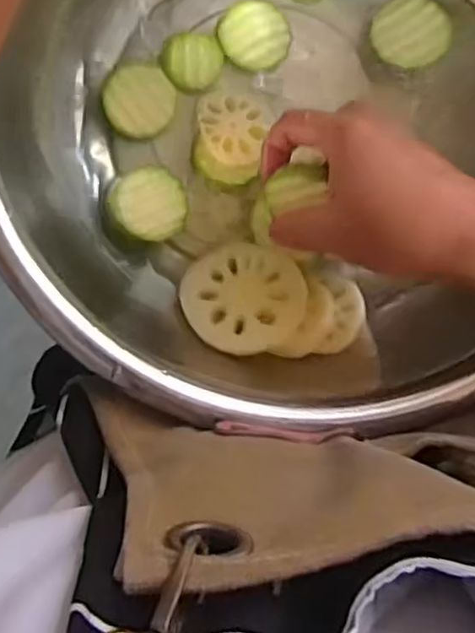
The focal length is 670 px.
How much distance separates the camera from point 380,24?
0.437m

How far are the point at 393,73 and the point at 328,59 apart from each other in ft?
0.145

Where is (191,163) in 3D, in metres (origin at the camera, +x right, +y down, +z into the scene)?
(-0.031, -0.103, 0.431)

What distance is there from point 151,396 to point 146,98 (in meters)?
0.202

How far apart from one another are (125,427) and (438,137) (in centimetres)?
27.4

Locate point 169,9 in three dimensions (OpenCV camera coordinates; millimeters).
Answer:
(-46, -211, 427)

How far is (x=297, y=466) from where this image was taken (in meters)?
0.281

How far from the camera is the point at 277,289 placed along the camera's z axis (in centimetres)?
41.3

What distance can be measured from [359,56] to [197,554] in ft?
1.166

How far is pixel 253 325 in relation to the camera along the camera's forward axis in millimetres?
409

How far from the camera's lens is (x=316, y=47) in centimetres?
44.4

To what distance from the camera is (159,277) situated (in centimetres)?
43.8

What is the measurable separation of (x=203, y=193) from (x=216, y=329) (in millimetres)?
92

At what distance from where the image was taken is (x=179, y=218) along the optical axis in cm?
42.2

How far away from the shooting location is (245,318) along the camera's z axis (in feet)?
1.345

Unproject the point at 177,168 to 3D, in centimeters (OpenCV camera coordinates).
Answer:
(-4.0, -10.0, 43.1)

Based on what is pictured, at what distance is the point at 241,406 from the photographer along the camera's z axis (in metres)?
0.342
